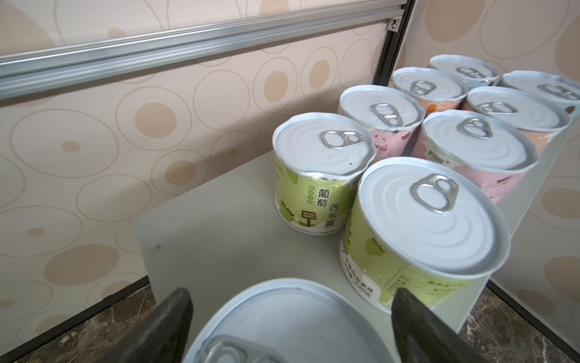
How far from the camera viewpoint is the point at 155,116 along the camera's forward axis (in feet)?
1.10

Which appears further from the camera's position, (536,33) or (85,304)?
(85,304)

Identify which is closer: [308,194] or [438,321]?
[438,321]

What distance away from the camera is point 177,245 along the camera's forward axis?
0.17 meters

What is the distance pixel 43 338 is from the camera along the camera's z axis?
42.4cm

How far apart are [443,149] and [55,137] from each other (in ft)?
1.46

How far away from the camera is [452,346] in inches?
2.45

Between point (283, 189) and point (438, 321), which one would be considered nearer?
point (438, 321)

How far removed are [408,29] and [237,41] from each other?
42.4 cm

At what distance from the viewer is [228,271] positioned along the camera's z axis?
152mm

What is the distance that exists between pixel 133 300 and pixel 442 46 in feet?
2.77

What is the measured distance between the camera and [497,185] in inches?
5.67

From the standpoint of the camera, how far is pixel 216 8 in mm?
296

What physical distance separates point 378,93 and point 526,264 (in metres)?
0.58

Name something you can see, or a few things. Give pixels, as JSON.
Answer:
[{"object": "ninth tin", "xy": [279, 318]}]

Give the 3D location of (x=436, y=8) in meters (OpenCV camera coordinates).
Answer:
(0.304, -0.335, 0.433)

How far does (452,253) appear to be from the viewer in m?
0.10

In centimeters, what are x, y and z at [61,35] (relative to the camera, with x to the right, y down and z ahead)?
(-25.1, -15.0, 23.2)
